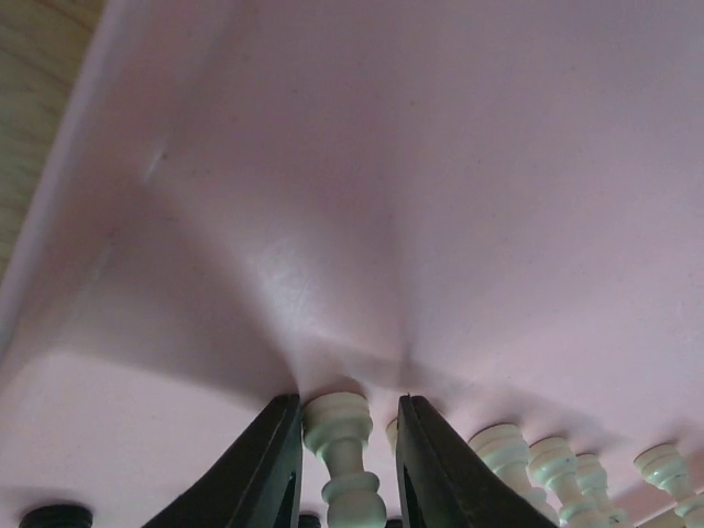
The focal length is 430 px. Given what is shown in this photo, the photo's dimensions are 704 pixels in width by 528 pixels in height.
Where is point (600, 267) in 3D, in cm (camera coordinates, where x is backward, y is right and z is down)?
(-8.9, 5.3, 0.0)

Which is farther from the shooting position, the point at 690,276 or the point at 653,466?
the point at 653,466

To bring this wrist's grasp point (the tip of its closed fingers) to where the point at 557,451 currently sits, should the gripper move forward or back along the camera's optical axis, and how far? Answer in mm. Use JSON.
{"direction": "forward", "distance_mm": 36}

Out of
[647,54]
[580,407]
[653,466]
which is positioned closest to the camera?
[647,54]

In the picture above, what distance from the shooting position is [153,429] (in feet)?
0.30

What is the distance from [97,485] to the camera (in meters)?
0.10

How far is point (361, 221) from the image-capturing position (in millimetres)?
70

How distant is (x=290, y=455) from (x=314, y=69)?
67 millimetres

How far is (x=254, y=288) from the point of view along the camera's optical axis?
7.3cm

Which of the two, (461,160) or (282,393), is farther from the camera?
(282,393)

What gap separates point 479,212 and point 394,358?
0.04 m

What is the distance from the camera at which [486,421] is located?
4.68 inches

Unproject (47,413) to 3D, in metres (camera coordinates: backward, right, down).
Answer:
(-0.081, -0.057, 0.028)

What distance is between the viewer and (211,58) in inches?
1.96

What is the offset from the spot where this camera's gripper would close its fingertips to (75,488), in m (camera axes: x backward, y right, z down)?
(-0.003, -0.064, 0.017)

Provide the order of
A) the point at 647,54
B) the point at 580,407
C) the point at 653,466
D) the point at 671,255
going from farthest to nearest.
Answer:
1. the point at 653,466
2. the point at 580,407
3. the point at 671,255
4. the point at 647,54

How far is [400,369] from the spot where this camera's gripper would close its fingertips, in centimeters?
1.6

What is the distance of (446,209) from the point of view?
0.235 feet

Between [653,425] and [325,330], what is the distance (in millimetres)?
131

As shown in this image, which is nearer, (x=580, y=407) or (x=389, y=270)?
(x=389, y=270)

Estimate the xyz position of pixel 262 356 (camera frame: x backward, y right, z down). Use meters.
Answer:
(-0.084, -0.017, 0.018)

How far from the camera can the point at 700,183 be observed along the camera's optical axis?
8.0 cm

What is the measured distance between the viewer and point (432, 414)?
0.08 meters

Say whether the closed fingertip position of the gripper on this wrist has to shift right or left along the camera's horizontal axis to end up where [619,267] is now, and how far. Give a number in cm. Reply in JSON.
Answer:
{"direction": "right", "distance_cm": 5.7}

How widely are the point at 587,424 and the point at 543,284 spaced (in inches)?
2.86

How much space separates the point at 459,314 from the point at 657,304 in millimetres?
52
